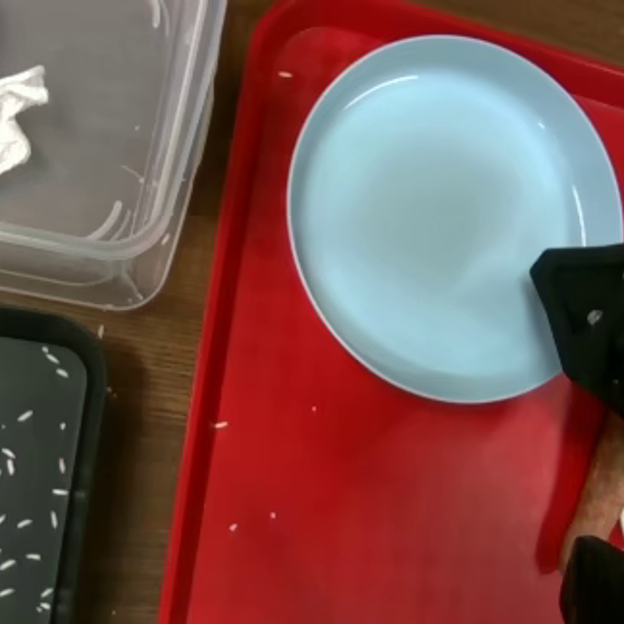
Is the bowl seen at (453, 174) beyond where the jaws end up after a 60 cm advance along their pointing direction?
A: No
B: Yes
A
Give the depth of the red tray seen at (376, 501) relative to the camera.
A: 20.9 cm
B: 31.0 cm
B
Looking at this frame, should the TCP go left to align with the bowl seen at (453, 174)?
A: No
B: Yes
A
Is the gripper currently to the right of the red tray, so that it must move left?
A: No
B: Yes
A
